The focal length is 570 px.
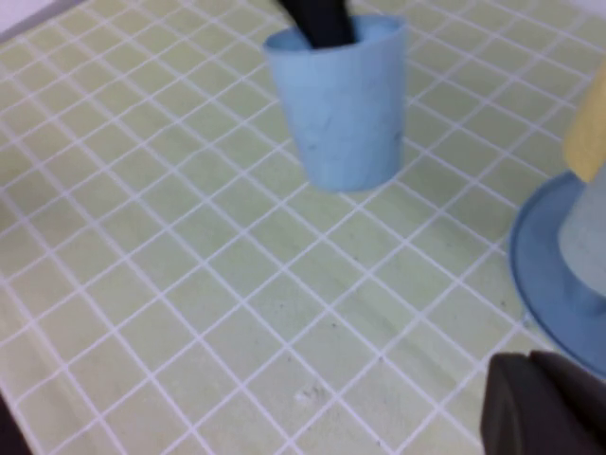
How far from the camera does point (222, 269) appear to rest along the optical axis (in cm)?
46.9

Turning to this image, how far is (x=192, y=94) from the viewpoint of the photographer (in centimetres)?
59.5

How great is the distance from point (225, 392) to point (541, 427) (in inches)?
13.70

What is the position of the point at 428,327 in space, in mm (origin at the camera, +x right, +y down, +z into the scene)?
(96, 67, 416)

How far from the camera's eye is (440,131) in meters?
0.522

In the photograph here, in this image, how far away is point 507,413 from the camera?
0.097 metres

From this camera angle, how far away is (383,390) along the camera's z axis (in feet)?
1.296

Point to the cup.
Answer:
(341, 105)

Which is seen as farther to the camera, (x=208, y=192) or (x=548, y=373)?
(x=208, y=192)

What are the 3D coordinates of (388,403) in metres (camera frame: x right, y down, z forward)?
(0.063, 0.114, 0.390)

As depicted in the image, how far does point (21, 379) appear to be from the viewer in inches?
17.23

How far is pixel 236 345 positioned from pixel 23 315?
183mm

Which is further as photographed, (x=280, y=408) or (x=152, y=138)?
(x=152, y=138)

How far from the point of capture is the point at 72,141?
0.579 m

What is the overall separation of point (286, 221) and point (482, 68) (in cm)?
25.2

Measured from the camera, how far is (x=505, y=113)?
0.524 meters

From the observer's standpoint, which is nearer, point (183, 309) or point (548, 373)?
point (548, 373)

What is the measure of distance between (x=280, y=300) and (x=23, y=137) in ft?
1.115
